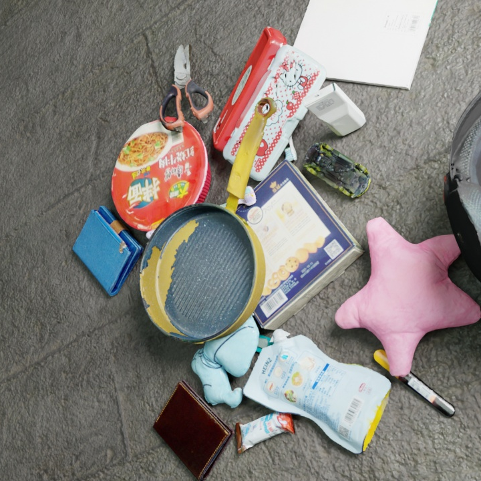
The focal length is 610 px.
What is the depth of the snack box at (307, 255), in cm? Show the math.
Edges: (254, 316), (353, 235)
Physical span ≈ 18.7 cm
Apparent span = √((353 − 254)² + (316 − 235)²) = 128 px
Depth = focal length × physical span ÷ apparent span = 610 × 18.7 ÷ 128 = 89.1 cm
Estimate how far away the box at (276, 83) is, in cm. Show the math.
Edges: (294, 48), (231, 163)
Physical span ≈ 19.8 cm
Apparent span = √((294 − 231)² + (163 − 48)²) = 131 px
Depth = focal length × physical span ÷ apparent span = 610 × 19.8 ÷ 131 = 92.2 cm
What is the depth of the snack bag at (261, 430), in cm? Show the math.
Edges: (236, 439), (293, 423)
Physical span ≈ 8.4 cm
Apparent span = √((293 − 236)² + (439 − 423)²) = 59 px
Depth = focal length × physical span ÷ apparent span = 610 × 8.4 ÷ 59 = 86.8 cm
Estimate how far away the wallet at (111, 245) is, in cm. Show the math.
Edges: (101, 205), (112, 296)
Physical span ≈ 15.8 cm
Apparent span = √((112 − 101)² + (296 − 205)²) = 92 px
Depth = focal length × physical span ÷ apparent span = 610 × 15.8 ÷ 92 = 104.8 cm
